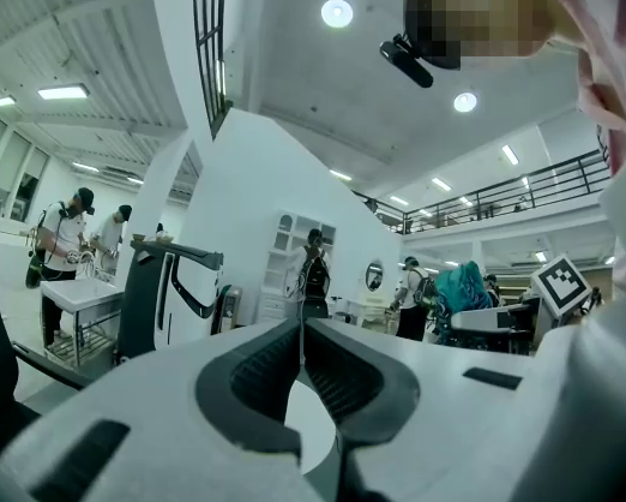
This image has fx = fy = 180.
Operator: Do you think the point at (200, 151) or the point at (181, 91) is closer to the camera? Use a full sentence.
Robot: Of the two, the point at (200, 151) and the point at (181, 91), the one nearest the camera is the point at (181, 91).
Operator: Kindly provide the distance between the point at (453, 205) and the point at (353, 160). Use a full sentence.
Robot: The estimated distance from the point at (353, 160) to the point at (453, 205) is 13.3 feet.
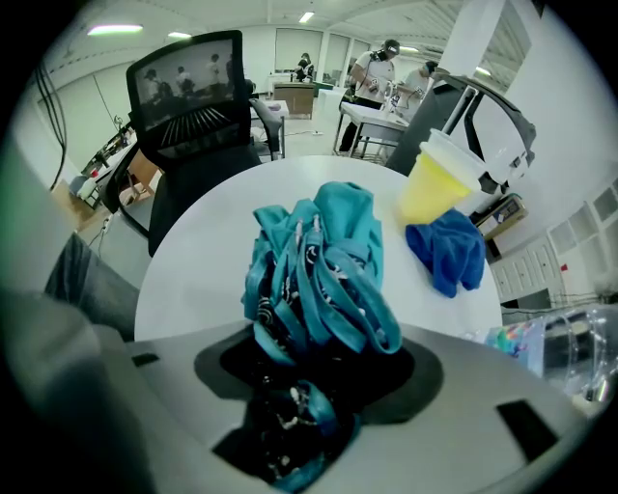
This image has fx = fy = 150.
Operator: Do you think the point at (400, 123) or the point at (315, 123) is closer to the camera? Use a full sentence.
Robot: Of the two, the point at (400, 123) and the point at (315, 123), the one nearest the camera is the point at (400, 123).
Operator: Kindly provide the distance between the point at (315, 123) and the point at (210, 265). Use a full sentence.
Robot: The estimated distance from the point at (210, 265) to the point at (315, 123) is 10.9 feet.
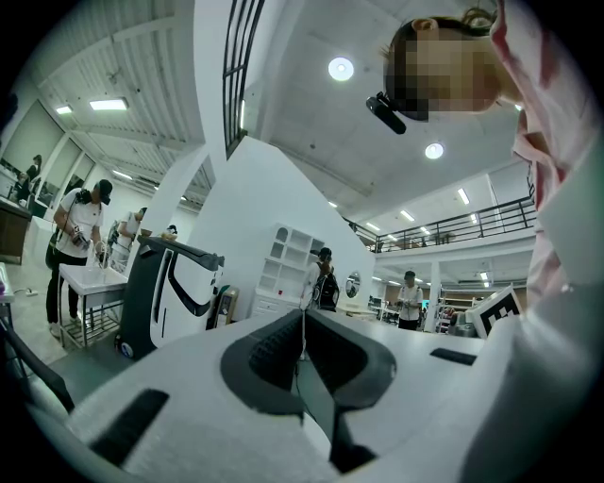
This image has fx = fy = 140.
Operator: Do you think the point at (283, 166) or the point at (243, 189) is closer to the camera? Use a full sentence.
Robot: Of the two, the point at (283, 166) and the point at (243, 189), the one nearest the camera is the point at (243, 189).
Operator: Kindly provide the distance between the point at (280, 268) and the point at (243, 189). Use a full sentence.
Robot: The estimated distance from the point at (243, 189) to the point at (280, 268) is 5.2 feet.
